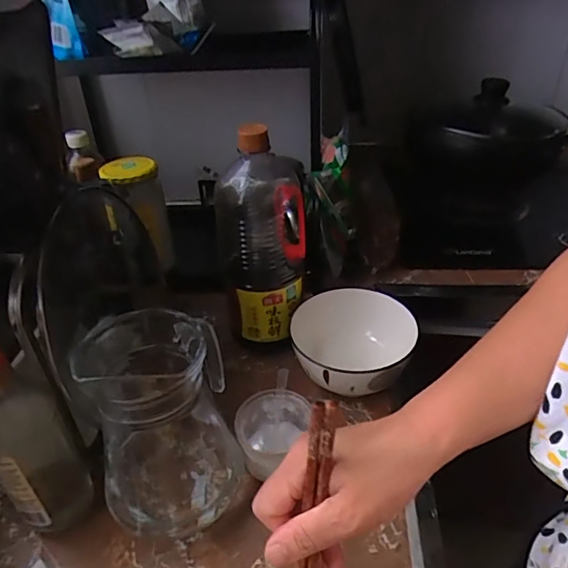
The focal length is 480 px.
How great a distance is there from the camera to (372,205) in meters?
0.757

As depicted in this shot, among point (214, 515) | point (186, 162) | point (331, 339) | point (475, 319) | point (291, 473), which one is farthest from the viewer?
point (186, 162)

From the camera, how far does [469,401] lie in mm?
300

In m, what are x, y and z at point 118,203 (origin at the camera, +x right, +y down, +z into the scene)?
(-0.193, -0.094, 0.561)

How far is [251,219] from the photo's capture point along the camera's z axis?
605 mm

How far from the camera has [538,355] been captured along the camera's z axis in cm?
30.3

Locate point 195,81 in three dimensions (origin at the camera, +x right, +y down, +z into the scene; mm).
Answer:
(-123, -284, 676)

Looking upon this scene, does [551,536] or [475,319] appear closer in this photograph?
[551,536]

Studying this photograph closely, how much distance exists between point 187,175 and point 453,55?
0.613m

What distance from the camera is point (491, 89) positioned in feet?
2.744

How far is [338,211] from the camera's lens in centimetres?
69.7

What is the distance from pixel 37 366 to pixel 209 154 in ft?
1.823

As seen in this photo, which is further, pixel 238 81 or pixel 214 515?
pixel 238 81

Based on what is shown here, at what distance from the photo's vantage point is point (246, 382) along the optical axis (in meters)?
0.624

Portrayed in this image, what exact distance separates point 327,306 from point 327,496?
35.2cm

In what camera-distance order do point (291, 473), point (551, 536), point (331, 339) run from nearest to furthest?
point (291, 473) < point (551, 536) < point (331, 339)

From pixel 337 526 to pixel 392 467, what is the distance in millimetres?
46

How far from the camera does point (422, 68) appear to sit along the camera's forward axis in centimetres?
101.4

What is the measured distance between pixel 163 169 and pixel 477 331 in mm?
621

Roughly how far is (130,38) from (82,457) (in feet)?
1.679

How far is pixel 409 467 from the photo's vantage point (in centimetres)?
28.1

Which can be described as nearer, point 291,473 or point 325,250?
point 291,473

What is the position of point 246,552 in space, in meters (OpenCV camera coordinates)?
(-0.034, 0.249, 0.447)
